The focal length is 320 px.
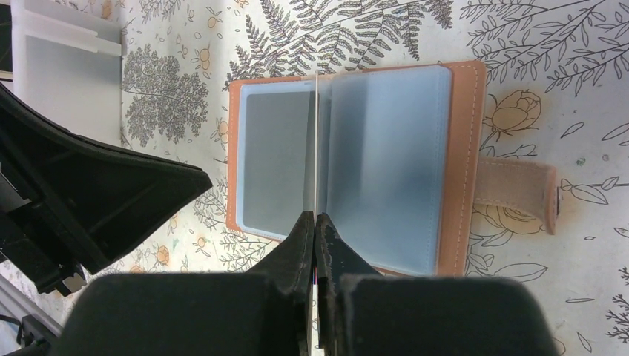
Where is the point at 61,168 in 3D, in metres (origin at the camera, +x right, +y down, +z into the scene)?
(-0.125, -0.006, 0.155)

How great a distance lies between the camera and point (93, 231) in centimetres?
16.8

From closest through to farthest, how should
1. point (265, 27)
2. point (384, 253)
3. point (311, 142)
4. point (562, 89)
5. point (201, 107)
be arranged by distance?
1. point (562, 89)
2. point (384, 253)
3. point (311, 142)
4. point (265, 27)
5. point (201, 107)

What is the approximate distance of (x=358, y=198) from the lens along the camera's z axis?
0.167 m

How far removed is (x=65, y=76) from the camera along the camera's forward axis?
26.8 centimetres

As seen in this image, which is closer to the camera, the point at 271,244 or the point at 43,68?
the point at 271,244

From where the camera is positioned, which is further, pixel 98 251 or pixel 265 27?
pixel 265 27

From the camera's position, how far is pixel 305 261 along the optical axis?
88 mm

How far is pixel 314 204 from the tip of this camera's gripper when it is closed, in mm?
34

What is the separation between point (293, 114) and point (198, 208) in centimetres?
12.4

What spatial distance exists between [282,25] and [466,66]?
119mm

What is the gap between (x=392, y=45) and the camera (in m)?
0.165

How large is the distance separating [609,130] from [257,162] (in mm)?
172

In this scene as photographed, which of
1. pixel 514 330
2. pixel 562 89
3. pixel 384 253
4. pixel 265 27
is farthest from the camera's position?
pixel 265 27

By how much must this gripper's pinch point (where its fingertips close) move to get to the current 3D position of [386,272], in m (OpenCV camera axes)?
(0.036, 0.028, 0.014)

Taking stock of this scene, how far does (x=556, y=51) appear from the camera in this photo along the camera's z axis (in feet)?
0.423

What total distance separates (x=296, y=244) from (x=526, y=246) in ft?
0.342

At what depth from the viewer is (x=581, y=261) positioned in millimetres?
128

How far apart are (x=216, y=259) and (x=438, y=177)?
0.591 ft

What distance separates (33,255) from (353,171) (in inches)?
6.05

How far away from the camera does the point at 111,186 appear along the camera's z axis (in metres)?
0.174

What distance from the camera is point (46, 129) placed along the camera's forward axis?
0.144m

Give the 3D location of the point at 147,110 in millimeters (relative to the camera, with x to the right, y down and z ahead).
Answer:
(-154, -64, 288)

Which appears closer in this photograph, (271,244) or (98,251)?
(98,251)

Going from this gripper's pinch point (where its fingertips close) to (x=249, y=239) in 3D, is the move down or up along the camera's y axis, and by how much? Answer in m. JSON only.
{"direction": "down", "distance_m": 0.023}

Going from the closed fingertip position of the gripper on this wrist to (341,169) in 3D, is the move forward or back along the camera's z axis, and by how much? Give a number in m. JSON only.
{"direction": "forward", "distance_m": 0.023}

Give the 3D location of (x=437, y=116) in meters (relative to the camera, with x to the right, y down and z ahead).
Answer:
(0.052, -0.028, 0.140)
